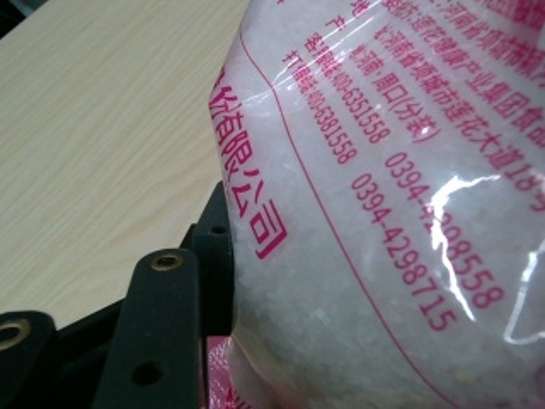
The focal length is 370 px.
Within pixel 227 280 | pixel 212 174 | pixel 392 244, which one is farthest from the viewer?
pixel 212 174

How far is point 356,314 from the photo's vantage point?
0.063 metres

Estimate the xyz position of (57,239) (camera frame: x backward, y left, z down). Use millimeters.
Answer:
(-228, 129, 21)

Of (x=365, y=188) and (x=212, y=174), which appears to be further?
(x=212, y=174)

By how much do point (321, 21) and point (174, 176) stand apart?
14.4 cm

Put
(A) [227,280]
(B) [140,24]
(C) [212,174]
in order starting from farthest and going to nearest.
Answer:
1. (B) [140,24]
2. (C) [212,174]
3. (A) [227,280]

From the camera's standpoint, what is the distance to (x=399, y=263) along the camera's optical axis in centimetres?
6.2

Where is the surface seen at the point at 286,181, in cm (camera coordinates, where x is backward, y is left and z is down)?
(-8.0, -0.3, -0.5)

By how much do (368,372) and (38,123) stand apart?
32.3cm

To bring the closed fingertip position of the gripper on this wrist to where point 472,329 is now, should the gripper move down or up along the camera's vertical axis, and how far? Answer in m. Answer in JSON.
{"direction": "down", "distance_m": 0.017}

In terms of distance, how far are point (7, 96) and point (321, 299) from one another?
1.245 feet

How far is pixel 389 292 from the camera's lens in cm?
6.1

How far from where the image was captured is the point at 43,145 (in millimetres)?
281

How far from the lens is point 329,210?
0.072 metres

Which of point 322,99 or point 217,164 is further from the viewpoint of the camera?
point 217,164

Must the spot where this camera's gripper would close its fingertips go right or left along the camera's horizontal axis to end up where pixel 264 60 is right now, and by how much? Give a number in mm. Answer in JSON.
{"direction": "left", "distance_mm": 19}

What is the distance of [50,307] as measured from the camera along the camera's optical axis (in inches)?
8.08

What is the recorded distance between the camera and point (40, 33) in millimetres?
379

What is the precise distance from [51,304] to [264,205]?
17.9 centimetres

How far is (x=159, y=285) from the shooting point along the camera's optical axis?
0.069m

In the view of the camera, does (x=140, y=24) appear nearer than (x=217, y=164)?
No

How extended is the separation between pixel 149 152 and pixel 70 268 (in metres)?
0.080

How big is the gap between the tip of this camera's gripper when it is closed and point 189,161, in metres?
0.129

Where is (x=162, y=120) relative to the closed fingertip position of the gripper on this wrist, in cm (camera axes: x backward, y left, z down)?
(-13.6, 8.8, -5.7)

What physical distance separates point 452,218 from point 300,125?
0.040 metres

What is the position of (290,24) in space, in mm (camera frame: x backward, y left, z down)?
(-98, -5, -48)

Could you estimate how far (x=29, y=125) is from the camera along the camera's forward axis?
0.301 metres
